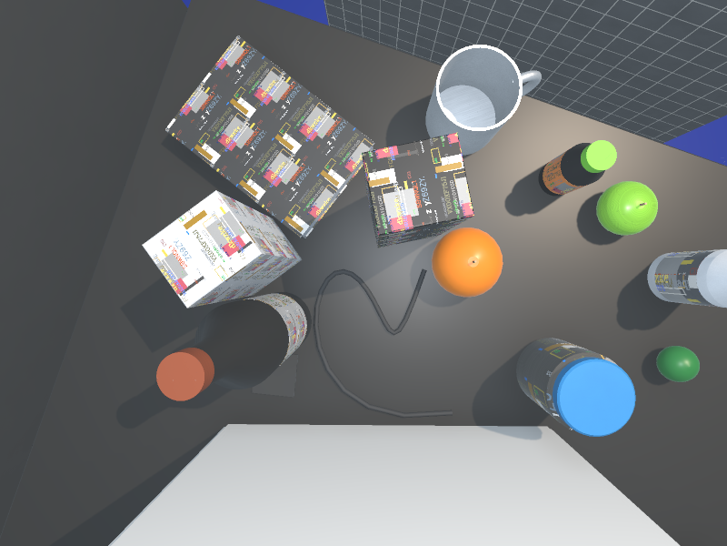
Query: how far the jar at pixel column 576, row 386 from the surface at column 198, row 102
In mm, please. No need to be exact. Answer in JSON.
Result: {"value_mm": 524}
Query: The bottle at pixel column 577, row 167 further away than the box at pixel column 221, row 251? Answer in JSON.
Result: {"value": true}
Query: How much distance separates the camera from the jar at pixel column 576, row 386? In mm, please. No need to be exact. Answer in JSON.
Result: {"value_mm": 445}
